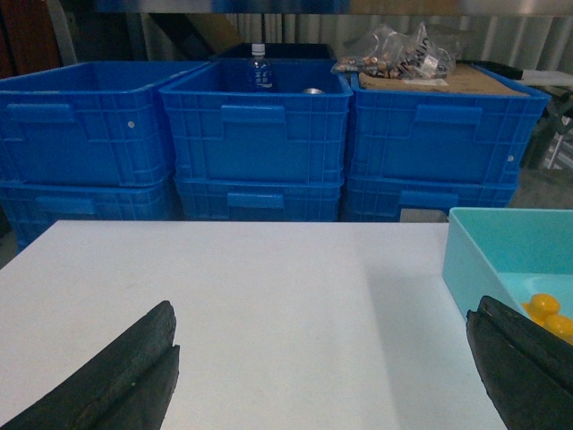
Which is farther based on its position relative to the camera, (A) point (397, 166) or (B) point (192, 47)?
(B) point (192, 47)

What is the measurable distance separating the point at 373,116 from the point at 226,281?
372 mm

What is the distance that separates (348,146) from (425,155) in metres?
0.14

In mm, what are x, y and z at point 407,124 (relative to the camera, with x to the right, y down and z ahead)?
(192, -172, 623)

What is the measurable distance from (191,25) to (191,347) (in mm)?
1246

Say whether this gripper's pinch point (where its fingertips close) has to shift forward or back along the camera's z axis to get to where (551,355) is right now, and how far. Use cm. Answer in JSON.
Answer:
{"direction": "back", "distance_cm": 2.5}

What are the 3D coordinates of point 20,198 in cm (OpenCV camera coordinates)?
(-49.3, -4.6, 64.2)

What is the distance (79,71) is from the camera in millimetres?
831

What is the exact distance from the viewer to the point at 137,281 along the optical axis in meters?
0.50

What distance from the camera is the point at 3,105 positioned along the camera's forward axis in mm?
556

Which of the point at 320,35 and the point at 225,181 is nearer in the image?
the point at 225,181

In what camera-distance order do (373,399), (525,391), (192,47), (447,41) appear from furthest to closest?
(192,47) → (447,41) → (373,399) → (525,391)

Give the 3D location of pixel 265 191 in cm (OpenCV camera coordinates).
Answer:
(-5.6, -5.9, 66.1)

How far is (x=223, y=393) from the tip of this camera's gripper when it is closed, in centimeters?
29.7

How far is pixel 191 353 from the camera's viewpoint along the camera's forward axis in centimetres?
39.0

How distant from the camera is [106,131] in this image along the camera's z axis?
1.875 feet

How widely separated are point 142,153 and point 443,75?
64.2 centimetres

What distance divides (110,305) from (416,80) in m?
0.70

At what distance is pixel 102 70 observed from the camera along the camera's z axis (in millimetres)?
879

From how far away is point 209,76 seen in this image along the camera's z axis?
32.45 inches

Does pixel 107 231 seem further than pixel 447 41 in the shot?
No

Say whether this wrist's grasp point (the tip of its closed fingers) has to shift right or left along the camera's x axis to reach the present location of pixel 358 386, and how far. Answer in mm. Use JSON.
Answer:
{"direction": "right", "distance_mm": 53}

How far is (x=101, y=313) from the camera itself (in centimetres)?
44.5

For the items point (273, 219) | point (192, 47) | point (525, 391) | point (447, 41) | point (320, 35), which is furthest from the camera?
point (320, 35)

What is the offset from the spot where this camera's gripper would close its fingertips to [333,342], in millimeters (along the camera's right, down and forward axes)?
(33, 110, 304)

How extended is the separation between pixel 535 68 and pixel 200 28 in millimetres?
1791

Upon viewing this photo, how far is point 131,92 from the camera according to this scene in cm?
54.2
